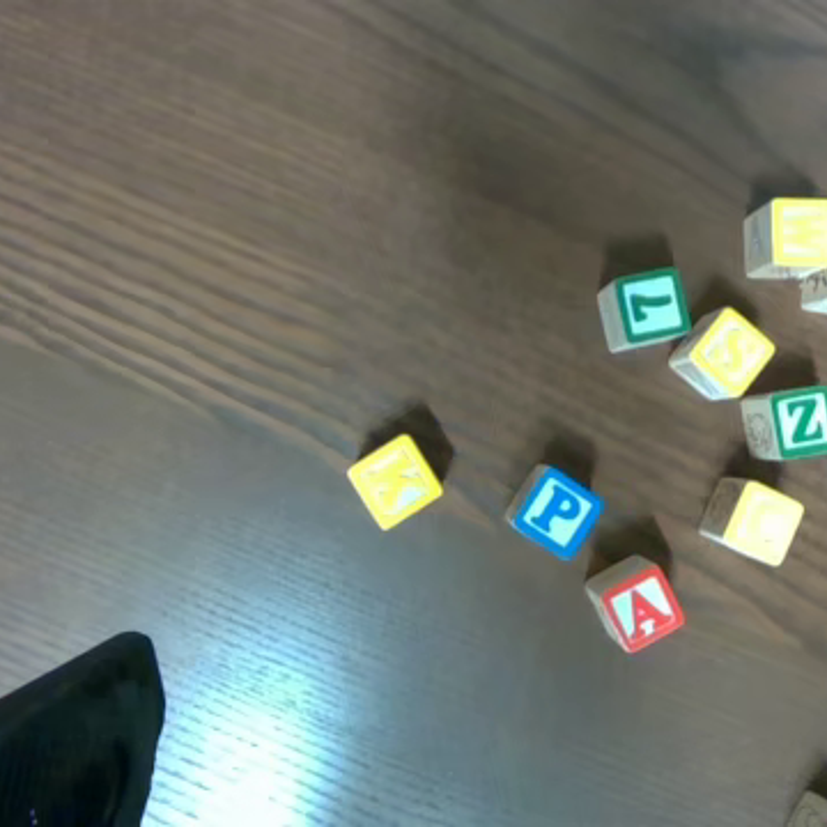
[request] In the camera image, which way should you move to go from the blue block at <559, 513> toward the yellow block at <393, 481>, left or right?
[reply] Left
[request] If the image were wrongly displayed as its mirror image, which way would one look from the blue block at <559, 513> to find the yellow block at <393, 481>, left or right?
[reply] Right
